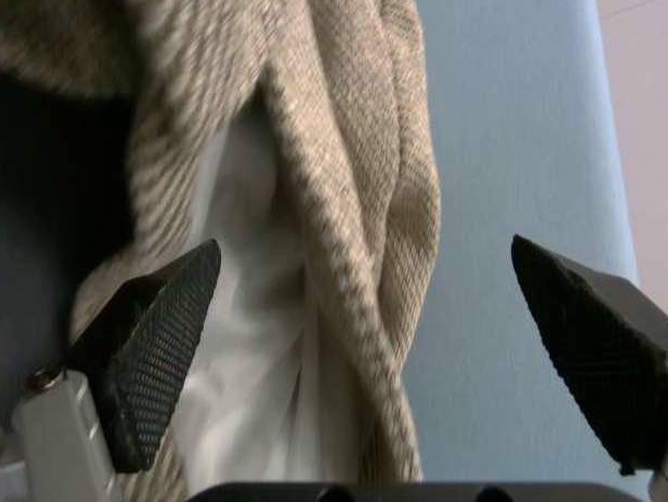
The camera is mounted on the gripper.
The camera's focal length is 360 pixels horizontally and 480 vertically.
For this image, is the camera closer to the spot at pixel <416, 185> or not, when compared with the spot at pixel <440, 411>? Yep
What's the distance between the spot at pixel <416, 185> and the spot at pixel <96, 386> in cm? The distance of the spot at pixel <416, 185> from the spot at pixel <96, 386> is about 20 centimeters.
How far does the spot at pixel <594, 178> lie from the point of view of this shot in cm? The depth of the spot at pixel <594, 178> is 43 centimeters.
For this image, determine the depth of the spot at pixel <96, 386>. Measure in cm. From where the picture was taken, the spot at pixel <96, 386> is about 7 centimeters away.
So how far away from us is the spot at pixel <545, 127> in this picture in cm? The depth of the spot at pixel <545, 127> is 45 centimeters.
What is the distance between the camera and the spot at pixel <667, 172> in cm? In camera coordinates, the spot at pixel <667, 172> has a depth of 50 centimeters.
